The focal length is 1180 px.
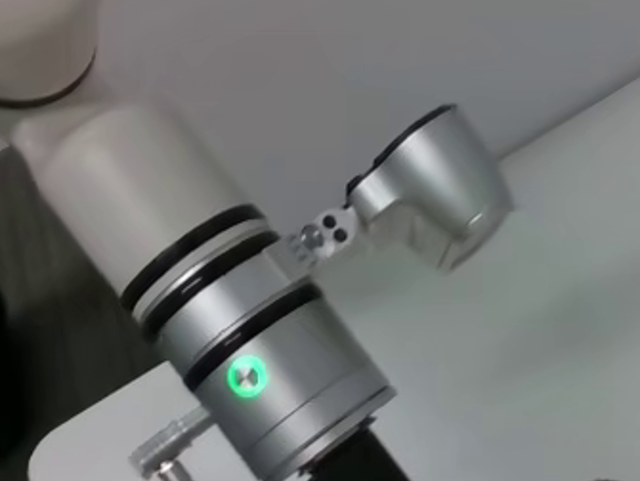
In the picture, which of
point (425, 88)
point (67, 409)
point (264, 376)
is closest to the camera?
point (264, 376)

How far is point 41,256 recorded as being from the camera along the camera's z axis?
6.797ft

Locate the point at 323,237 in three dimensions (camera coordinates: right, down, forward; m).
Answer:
(0.001, -0.001, 0.346)

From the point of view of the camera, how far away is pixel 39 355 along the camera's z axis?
1914 mm

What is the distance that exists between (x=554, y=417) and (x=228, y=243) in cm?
29.9

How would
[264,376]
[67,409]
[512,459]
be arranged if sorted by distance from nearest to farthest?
[264,376] < [512,459] < [67,409]

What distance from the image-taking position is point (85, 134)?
1.187ft

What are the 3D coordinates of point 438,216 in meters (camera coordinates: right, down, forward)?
(0.033, -0.007, 0.336)

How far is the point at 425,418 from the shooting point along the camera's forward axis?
2.075ft

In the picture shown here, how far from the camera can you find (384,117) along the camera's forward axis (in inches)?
30.84

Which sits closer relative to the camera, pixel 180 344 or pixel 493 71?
pixel 180 344

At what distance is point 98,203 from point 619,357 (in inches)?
12.97

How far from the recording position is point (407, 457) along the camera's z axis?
2.039ft

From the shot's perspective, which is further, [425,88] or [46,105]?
[425,88]

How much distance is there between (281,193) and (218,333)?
0.474 m

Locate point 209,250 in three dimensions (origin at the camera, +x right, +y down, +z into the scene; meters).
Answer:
(-0.031, 0.003, 0.336)

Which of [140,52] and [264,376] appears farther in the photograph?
[140,52]

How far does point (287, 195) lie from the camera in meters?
0.801

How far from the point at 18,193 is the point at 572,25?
5.307ft

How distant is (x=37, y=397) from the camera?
185.5 cm

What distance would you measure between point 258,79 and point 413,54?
0.101m

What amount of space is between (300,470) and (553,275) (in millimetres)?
363

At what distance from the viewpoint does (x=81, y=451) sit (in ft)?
2.236
